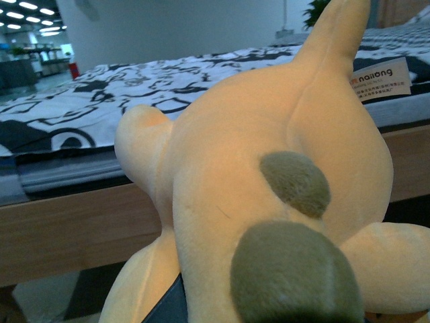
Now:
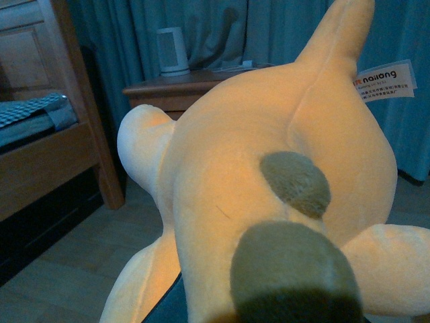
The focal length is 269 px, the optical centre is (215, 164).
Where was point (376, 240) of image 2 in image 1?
[374, 241]
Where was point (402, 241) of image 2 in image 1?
[401, 242]
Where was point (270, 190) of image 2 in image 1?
moved
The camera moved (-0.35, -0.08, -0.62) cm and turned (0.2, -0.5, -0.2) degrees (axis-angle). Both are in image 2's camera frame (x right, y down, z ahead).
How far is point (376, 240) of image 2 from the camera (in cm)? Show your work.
In image 1: (374, 241)
Lens distortion: small
Corrected for the turn = (374, 241) rotated by (-0.2, 0.5, 0.2) degrees = (377, 243)
Parallax in y = 243 − 240 = 3 px, too small to triangulate
Depth by eye ≈ 10.5 cm
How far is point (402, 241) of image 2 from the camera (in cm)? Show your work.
In image 1: (401, 242)
Lens distortion: small
Corrected for the turn = (401, 242) rotated by (-0.2, 0.5, 0.2) degrees = (404, 244)
Parallax in y = 244 − 241 = 3 px, too small to triangulate
Depth by eye ≈ 10.2 cm
